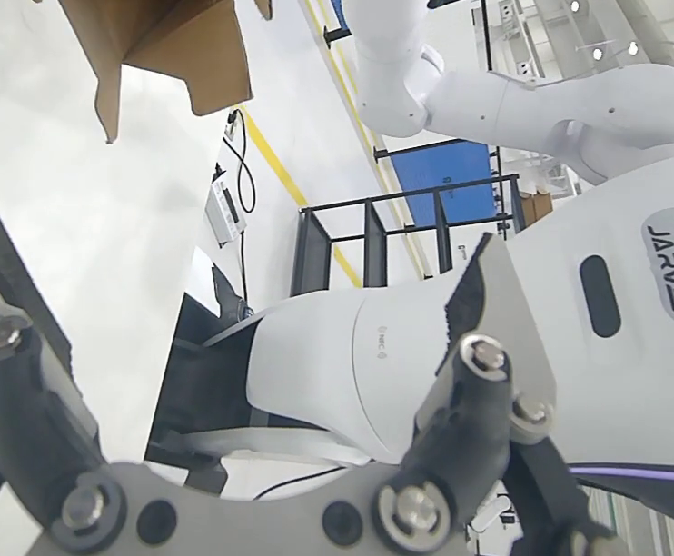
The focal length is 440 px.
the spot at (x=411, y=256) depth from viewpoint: 4.18 m
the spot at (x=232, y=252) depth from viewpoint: 1.71 m
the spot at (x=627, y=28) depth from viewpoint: 4.64 m
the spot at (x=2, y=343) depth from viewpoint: 0.07 m
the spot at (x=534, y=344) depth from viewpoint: 0.10 m
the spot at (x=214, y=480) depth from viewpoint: 0.90 m
